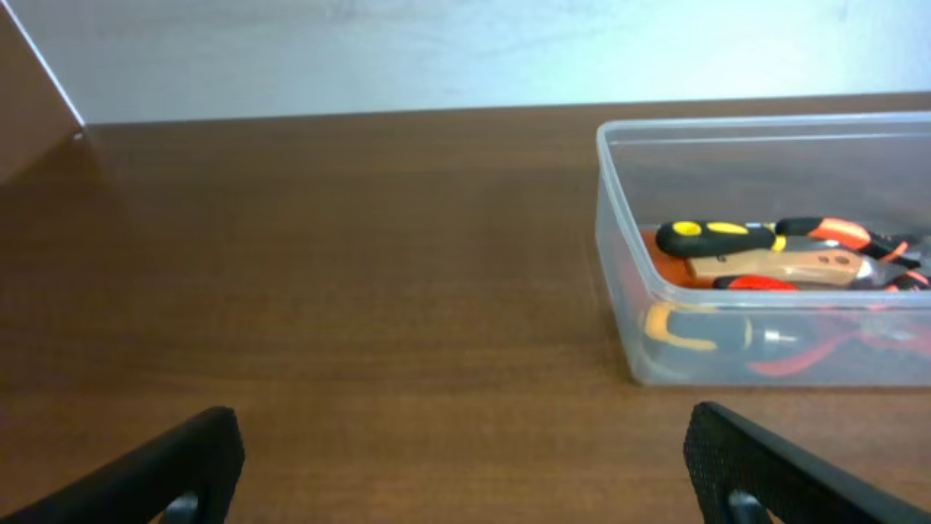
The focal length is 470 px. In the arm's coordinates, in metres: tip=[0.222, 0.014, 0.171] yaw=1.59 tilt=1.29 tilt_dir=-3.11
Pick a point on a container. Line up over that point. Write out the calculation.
Container: at (771, 320)
Going straight down, the gripper lands: below the image
Offset right in the image ≈ 0.163 m
Offset up in the image ≈ 0.122 m
Image right, in the arm's axes = (cos(yaw), sin(yaw)) = (cos(1.59), sin(1.59)) = (-0.019, 1.000)
Image up, in the arm's axes = (-sin(yaw), cos(yaw)) = (-1.000, -0.019)
Move = offset right × image right + offset up × image up = 0.163 × (-0.019, 1.000) + 0.122 × (-1.000, -0.019) = (-0.125, 0.161) m
Target = tip + move = (0.222, 0.014) + (-0.125, 0.161) = (0.097, 0.175) m
Distance to move = √((-0.125)² + 0.161²) = 0.204 m
Lined up before moving (within 0.02 m)? 0.204 ≥ 0.02, so no
